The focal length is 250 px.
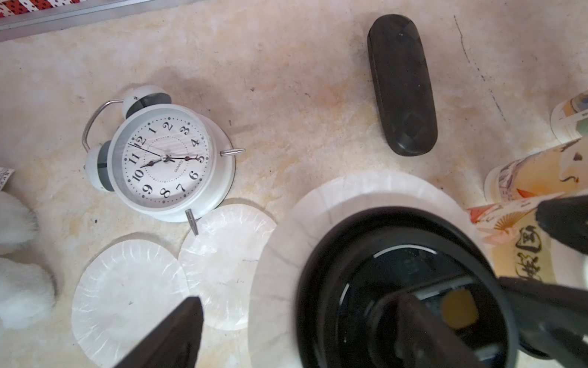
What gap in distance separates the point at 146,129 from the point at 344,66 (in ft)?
0.780

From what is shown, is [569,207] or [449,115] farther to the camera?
[449,115]

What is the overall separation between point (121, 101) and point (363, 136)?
0.966ft

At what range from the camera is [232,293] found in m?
0.278

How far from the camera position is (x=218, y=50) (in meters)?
0.311

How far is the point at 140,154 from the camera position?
0.825 ft

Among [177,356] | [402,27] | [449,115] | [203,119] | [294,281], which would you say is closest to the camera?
[177,356]

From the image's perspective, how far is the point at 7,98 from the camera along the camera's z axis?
302 mm

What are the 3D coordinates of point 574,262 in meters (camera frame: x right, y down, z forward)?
(0.136, 0.035, 0.122)

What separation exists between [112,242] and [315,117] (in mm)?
264

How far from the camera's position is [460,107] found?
305 mm

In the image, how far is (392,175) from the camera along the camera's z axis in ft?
0.372

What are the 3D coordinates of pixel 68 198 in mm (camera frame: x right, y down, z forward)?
(-253, 14, 289)

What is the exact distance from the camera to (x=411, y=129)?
0.880ft

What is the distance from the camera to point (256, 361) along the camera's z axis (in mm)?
102

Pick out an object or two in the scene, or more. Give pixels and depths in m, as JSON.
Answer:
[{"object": "lid", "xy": [393, 229], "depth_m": 0.098}]

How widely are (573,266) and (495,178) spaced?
7.41 inches

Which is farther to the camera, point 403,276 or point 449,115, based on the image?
point 449,115
